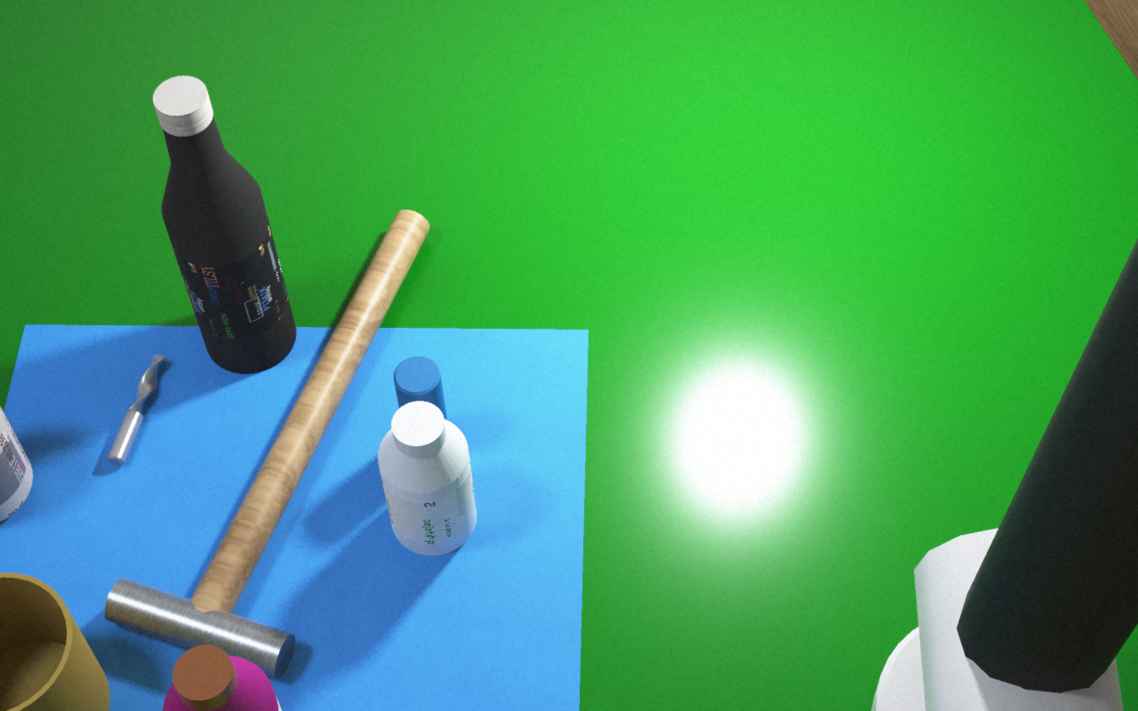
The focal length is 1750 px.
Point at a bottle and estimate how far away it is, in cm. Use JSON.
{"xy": [221, 237], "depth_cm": 102.7}
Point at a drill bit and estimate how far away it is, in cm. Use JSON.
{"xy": [134, 414], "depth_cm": 111.2}
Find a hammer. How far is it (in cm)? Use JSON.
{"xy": [275, 483], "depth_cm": 106.4}
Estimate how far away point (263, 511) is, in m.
1.054
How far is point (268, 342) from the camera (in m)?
1.122
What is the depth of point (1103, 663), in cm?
83.1
